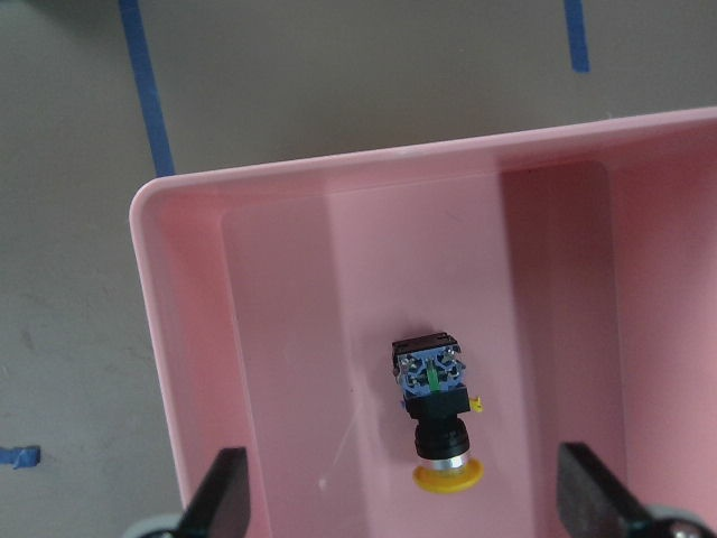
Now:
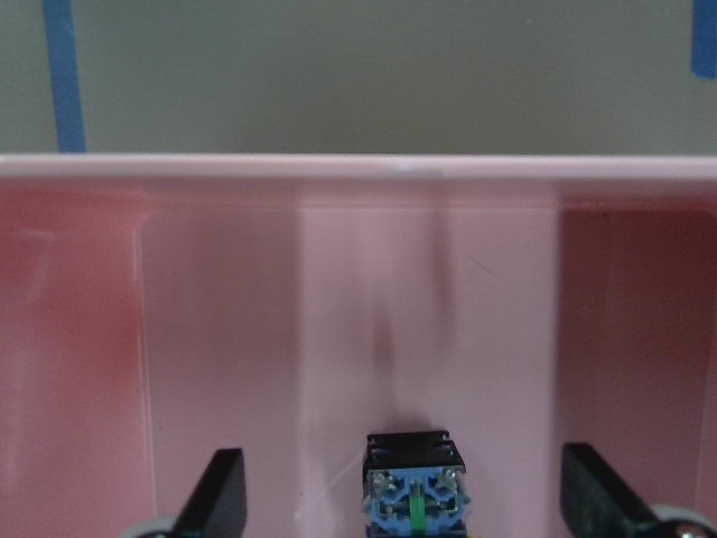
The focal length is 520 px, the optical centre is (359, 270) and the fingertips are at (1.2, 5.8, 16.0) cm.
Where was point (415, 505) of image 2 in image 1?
[431, 375]
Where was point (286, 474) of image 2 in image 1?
[340, 379]
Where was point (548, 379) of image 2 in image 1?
[508, 289]
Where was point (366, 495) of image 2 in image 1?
[398, 373]
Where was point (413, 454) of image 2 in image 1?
[425, 343]
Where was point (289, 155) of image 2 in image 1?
[313, 159]
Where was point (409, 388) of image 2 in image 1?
[416, 307]
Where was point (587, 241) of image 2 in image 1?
[520, 191]
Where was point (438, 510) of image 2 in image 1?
[446, 376]
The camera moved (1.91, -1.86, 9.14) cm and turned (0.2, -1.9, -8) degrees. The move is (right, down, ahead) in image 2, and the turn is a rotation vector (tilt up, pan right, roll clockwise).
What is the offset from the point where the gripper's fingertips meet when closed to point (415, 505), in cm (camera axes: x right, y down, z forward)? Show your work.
In image 1: (431, 375)
Lens distortion: small
Corrected for the turn = (431, 375) rotated by (-0.2, 1.9, 8) degrees = (433, 388)
Shift in y = 388 - 505 = -117 px
Pixels from centre = 388 - 270 = 118 px
Depth = (focal length * move down - pixels from centre * move ahead) / shift = (520 * (-1.86) - 118 * 9.14) / (-117) = (-967.2 - 1078.52) / (-117) = -2045.72 / (-117) = 17.5 cm
Right of the camera = (x - centre x) * depth / focal length = (415 - 359) * 17.5 / 520 = 1.9 cm
Down from the camera = (y - centre y) * depth / focal length = (505 - 270) * 17.5 / 520 = 7.9 cm
Offset = (right, down, depth) - fingertips = (1.9, 7.9, 17.5) - (1.2, 5.8, 16.0) = (0.7, 2.1, 1.5) cm
Would closing now pinch that exact spot? no
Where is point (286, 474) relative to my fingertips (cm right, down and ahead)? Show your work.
In image 1: (340, 379)
Lens distortion: small
Corrected for the turn = (340, 379) rotated by (-0.2, 1.9, 8) degrees = (342, 378)
Shift in y = 378 - 474 = -96 px
Pixels from centre = 378 - 270 = 108 px
Depth = (focal length * move down - pixels from centre * move ahead) / shift = (520 * (-1.86) - 108 * 9.14) / (-96) = (-967.2 - 987.12) / (-96) = -1954.32 / (-96) = 20.4 cm
Right of the camera = (x - centre x) * depth / focal length = (286 - 359) * 20.4 / 520 = -2.9 cm
Down from the camera = (y - centre y) * depth / focal length = (474 - 270) * 20.4 / 520 = 8.0 cm
Offset = (right, down, depth) - fingertips = (-2.9, 8.0, 20.4) - (1.2, 5.8, 16.0) = (-4.1, 2.2, 4.4) cm
Would closing now pinch that exact spot? no
